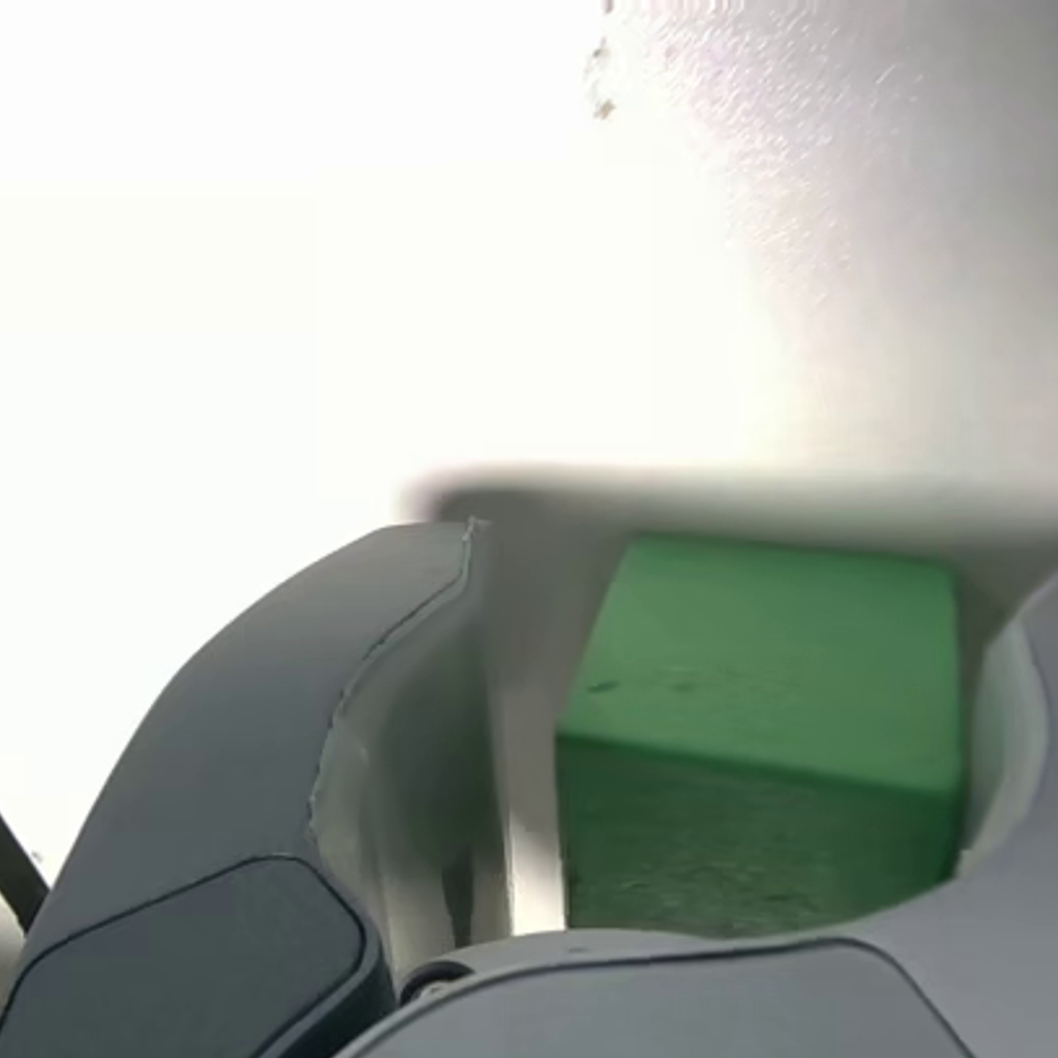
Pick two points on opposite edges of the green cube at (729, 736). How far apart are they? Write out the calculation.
Actual size ≈ 3.9 cm
Edge pixels: (560, 736), (960, 736)
Size in the image = 960 - 560 = 400 px
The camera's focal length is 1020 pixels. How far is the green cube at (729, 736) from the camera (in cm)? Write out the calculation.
Depth = focal length * actual size / size in the image = 1020 * 3.9 / 400 = 9.9 cm
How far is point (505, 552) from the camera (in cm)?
14.5
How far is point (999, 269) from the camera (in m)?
0.104
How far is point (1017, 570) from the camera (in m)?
0.123
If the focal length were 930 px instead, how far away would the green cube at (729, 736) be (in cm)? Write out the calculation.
Depth = focal length * actual size / size in the image = 930 * 3.9 / 400 = 9.1 cm
